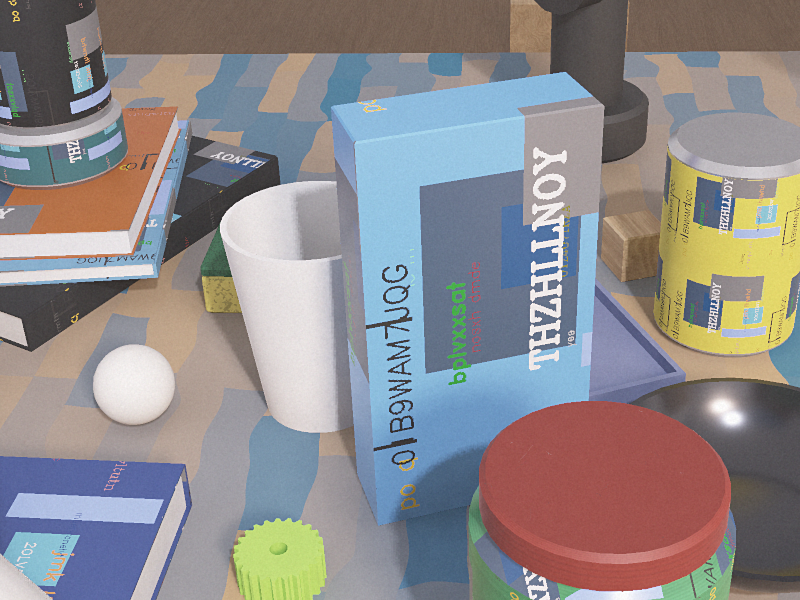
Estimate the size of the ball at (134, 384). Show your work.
Actual size ~ 3.9 cm
Edges: (93, 384), (174, 384)
Size in the image = 174 - 93 = 81 px
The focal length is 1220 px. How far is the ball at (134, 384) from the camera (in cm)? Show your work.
Depth = focal length * actual size / size in the image = 1220 * 3.9 / 81 = 58.7 cm
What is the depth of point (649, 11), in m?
3.798
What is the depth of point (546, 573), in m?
0.361
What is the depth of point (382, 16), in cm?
385.3
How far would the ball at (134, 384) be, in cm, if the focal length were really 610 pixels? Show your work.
Depth = focal length * actual size / size in the image = 610 * 3.9 / 81 = 29.4 cm
